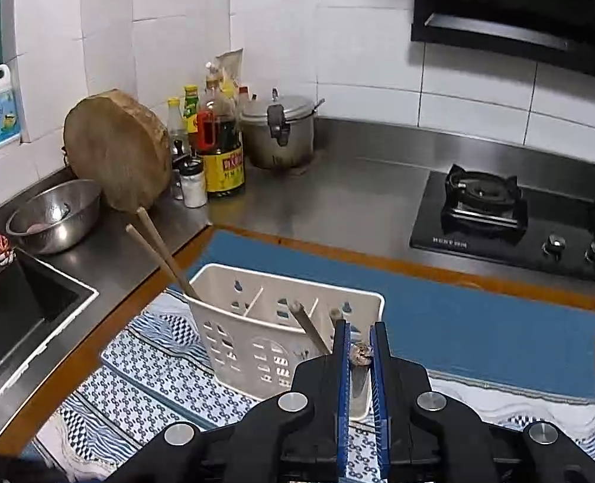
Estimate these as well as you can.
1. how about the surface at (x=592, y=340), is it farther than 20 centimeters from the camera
Yes
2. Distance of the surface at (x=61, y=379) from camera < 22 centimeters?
No
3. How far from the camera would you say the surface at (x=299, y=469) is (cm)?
6.5 centimeters from the camera.
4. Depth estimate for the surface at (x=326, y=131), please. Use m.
Estimated at 1.129 meters.
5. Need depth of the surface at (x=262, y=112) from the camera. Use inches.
38.3 inches.
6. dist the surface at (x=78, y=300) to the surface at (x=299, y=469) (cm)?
It comes to 67.9 centimeters.
